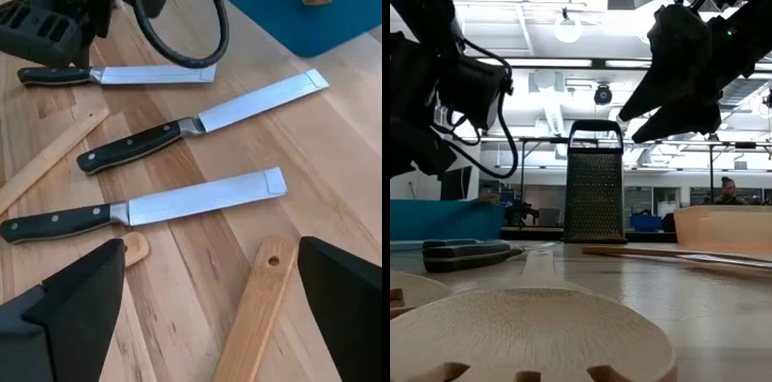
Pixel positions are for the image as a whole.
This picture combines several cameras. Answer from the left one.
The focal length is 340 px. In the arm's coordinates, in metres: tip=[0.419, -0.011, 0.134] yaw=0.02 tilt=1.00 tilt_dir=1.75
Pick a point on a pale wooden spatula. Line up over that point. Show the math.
Pale wooden spatula: at (260, 292)
Going straight down, the gripper lands at: (251, 339)
Error right in the picture ≈ 0.010 m
Error up in the picture ≈ 0.030 m
Picture right, in the arm's axes = (cos(yaw), sin(yaw)) = (cos(0.02), sin(0.02)) = (1.000, 0.020)
Picture up, in the arm's axes = (-sin(yaw), cos(yaw)) = (-0.020, 1.000)
Move = error right · picture right + error up · picture up = 0.010 · (1.000, 0.020) + 0.030 · (-0.020, 1.000) = (0.009, 0.030) m
New position = tip + move = (0.419, -0.011) + (0.009, 0.030) = (0.428, 0.019) m
Distance to move = √(0.009² + 0.030²) = 0.031 m
Lined up to begin with (within 0.02 m)? 0.031 ≥ 0.02, so no
